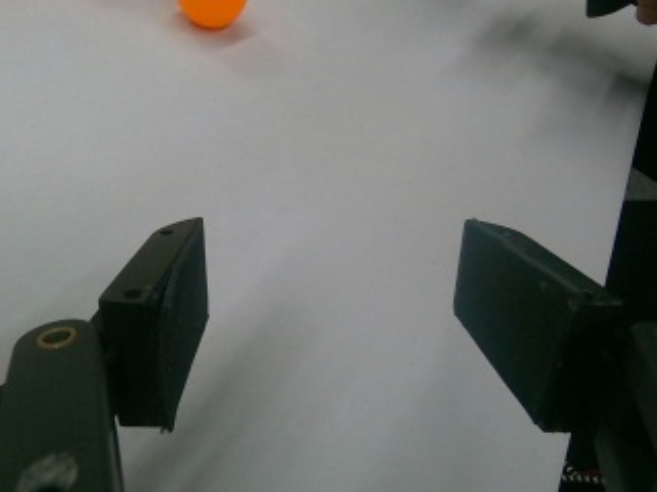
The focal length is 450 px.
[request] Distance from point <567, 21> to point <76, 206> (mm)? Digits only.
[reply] 411
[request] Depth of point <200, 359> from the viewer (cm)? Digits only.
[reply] 13.7
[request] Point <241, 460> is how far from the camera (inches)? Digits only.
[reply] 4.9
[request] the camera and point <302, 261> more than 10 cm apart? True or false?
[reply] true
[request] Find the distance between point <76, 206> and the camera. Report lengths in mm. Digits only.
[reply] 155
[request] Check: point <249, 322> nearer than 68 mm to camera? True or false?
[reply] false
